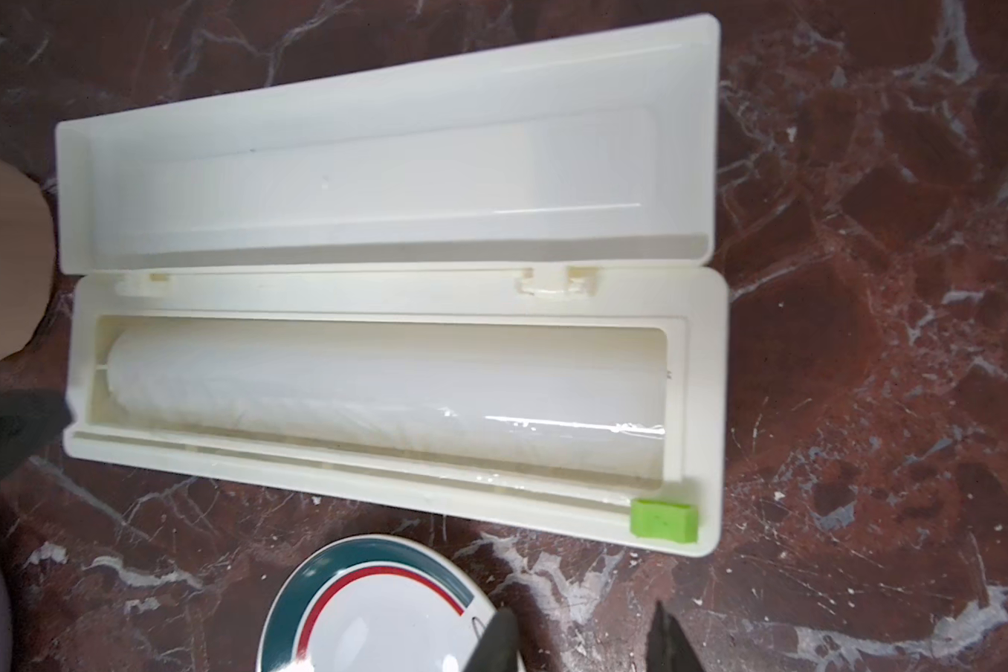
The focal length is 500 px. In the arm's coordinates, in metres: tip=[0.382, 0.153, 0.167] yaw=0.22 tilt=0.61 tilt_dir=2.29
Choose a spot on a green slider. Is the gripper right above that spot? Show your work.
Green slider: pixel (657, 519)
Going straight down, the gripper lands at: (653, 527)
Error right in the image ≈ 0.002 m
Error up in the image ≈ 0.003 m
Image right, in the arm's axes = (cos(yaw), sin(yaw)) = (cos(0.22), sin(0.22)) = (0.976, 0.218)
Image up, in the arm's axes = (-sin(yaw), cos(yaw)) = (-0.218, 0.976)
Move = error right × image right + error up × image up = 0.002 × (0.976, 0.218) + 0.003 × (-0.218, 0.976) = (0.001, 0.003) m
New position = tip + move = (0.382, 0.153) + (0.001, 0.003) = (0.383, 0.156) m
Length of the move = √(0.001² + 0.003²) = 0.003 m
Lined up (within 0.02 m)? 0.003 < 0.02, so yes
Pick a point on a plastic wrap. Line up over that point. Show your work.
Plastic wrap: pixel (548, 398)
Going straight down, the gripper lands at: (653, 527)
Error right in the image ≈ -0.042 m
Error up in the image ≈ 0.038 m
Image right, in the arm's axes = (cos(yaw), sin(yaw)) = (cos(0.22), sin(0.22)) = (0.976, 0.218)
Image up, in the arm's axes = (-sin(yaw), cos(yaw)) = (-0.218, 0.976)
Move = error right × image right + error up × image up = -0.042 × (0.976, 0.218) + 0.038 × (-0.218, 0.976) = (-0.049, 0.028) m
New position = tip + move = (0.382, 0.153) + (-0.049, 0.028) = (0.333, 0.181) m
Length of the move = √((-0.049)² + 0.028²) = 0.056 m
Lined up before moving (within 0.02 m)? 0.056 ≥ 0.02, so no
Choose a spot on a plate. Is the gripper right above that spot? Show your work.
Plate: pixel (380, 618)
Going straight down, the gripper lands at: (653, 527)
Error right in the image ≈ -0.175 m
Error up in the image ≈ -0.084 m
Image right, in the arm's axes = (cos(yaw), sin(yaw)) = (cos(0.22), sin(0.22)) = (0.976, 0.218)
Image up, in the arm's axes = (-sin(yaw), cos(yaw)) = (-0.218, 0.976)
Move = error right × image right + error up × image up = -0.175 × (0.976, 0.218) + (-0.084) × (-0.218, 0.976) = (-0.152, -0.120) m
New position = tip + move = (0.382, 0.153) + (-0.152, -0.120) = (0.230, 0.033) m
Length of the move = √((-0.152)² + (-0.120)²) = 0.194 m
Lined up (within 0.02 m)? 0.194 ≥ 0.02, so no
